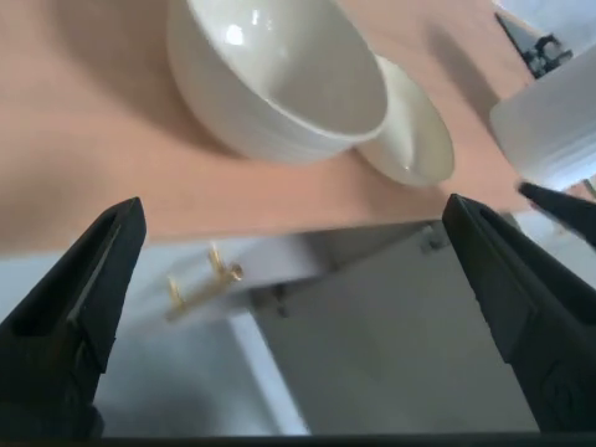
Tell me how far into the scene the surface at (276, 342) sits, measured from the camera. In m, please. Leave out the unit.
0.916
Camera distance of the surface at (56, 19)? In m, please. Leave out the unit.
0.195
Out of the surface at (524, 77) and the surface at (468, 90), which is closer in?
surface at (468, 90)
